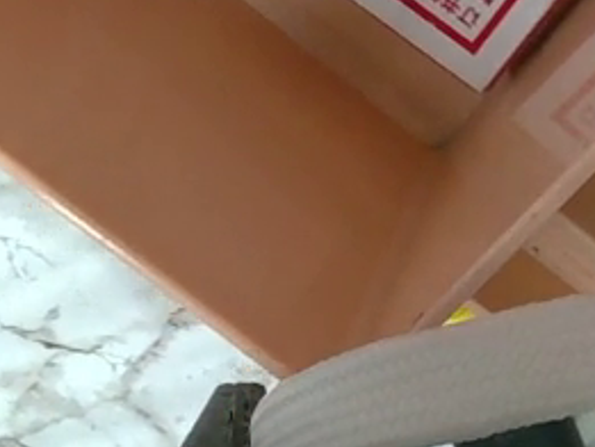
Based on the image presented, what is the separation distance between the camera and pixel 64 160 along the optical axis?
0.130 meters

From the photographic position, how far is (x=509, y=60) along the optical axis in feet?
0.572

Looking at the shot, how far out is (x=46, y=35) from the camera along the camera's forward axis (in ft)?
0.485

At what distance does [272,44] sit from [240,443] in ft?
0.316

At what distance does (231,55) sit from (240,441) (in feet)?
0.276

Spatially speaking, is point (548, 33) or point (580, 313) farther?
point (548, 33)

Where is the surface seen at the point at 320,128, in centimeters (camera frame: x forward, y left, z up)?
(17.8, -0.4, 1.7)

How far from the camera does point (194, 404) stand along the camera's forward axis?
0.823 ft

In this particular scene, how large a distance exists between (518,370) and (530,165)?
3.5 centimetres

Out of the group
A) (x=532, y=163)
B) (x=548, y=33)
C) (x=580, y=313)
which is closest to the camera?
(x=580, y=313)

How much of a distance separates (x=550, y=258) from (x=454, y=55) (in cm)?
4.2

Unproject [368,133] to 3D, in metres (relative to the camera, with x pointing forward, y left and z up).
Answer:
(0.189, -0.013, 0.017)

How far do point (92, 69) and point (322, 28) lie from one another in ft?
0.200

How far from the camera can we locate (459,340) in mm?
100

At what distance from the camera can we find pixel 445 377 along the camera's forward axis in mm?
98

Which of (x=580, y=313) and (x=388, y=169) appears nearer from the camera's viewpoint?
(x=580, y=313)

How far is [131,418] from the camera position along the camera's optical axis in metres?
0.259

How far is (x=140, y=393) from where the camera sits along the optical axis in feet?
0.834

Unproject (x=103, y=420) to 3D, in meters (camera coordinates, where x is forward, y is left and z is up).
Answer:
(0.262, 0.052, -0.053)

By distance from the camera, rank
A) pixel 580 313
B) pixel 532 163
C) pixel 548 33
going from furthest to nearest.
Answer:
pixel 548 33 → pixel 532 163 → pixel 580 313

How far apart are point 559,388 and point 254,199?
2.54 inches

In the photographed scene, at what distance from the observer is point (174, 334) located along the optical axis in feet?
0.796
